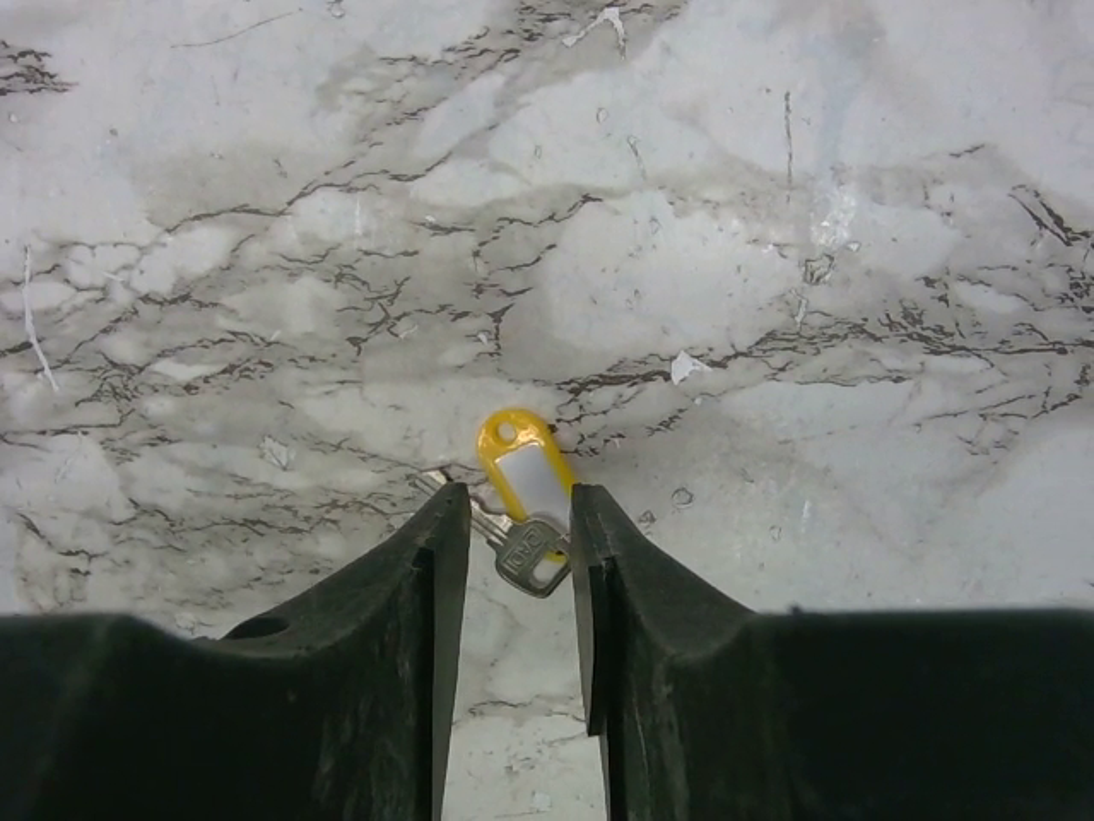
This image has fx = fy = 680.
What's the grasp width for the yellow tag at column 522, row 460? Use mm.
It's about 21 millimeters across.
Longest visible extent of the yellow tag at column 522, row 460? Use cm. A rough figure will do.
Approximately 4 centimeters.
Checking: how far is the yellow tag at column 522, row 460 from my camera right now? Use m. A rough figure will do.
It's roughly 0.19 meters from the lens.
